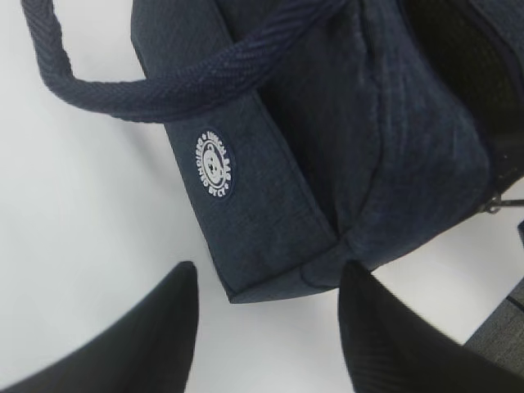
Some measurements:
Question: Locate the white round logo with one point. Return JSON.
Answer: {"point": [214, 164]}

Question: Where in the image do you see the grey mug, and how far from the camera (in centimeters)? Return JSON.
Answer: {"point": null, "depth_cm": null}

